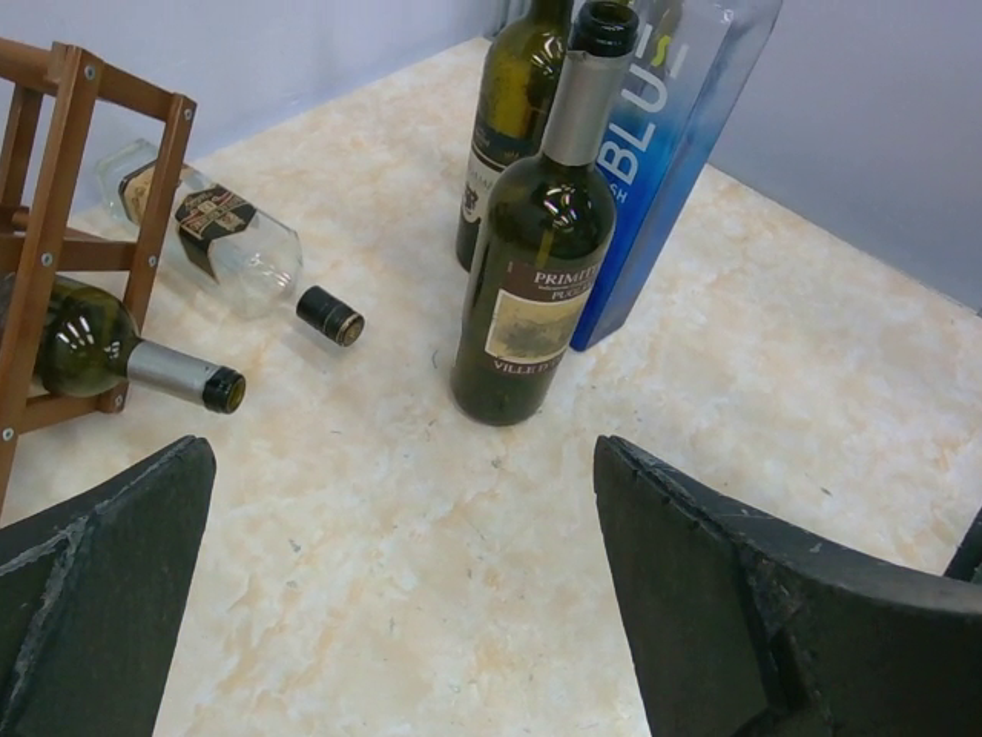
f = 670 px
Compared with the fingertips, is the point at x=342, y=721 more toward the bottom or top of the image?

Bottom.

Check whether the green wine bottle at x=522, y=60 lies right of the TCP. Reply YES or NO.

YES.

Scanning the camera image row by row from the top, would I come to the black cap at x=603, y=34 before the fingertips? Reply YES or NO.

YES.

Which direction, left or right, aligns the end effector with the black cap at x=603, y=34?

right

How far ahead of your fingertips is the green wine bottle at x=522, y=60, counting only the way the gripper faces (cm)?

36.1

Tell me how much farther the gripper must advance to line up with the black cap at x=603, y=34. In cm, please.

21.1

